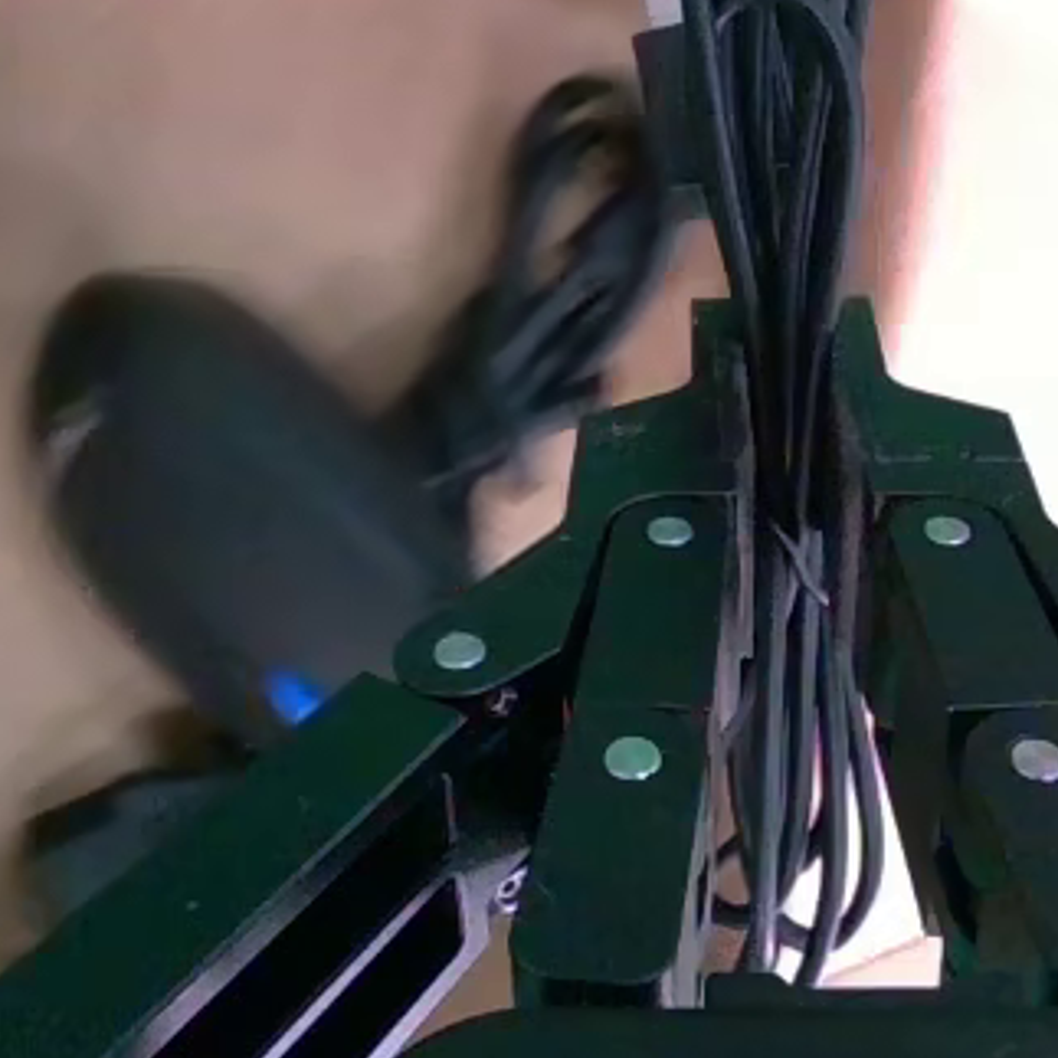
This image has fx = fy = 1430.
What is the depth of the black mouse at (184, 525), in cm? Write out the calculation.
True span ≈ 5.4 cm
Opposite edges: (106, 603), (329, 381)
Span in the image = sqrt((329 - 106)^2 + (603 - 381)^2) = 315 px
Depth = focal length * true span / span in the image = 1430 * 5.4 / 315 = 24.5 cm
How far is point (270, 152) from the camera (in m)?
0.276
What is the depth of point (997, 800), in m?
0.085
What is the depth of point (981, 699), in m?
0.094
